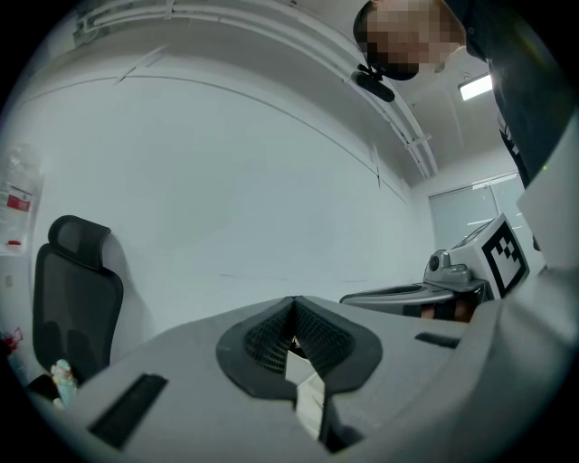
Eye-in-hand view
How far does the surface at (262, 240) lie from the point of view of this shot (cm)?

It's about 63.6 centimeters away.

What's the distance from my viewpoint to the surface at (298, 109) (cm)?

Approximately 89.9 centimeters.

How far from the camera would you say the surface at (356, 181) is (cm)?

Around 109.3 centimeters.

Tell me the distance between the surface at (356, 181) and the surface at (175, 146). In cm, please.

That's roughly 128.7 centimeters.

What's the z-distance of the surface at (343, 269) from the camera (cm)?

About 86.5 centimeters.

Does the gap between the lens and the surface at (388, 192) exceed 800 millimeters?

yes

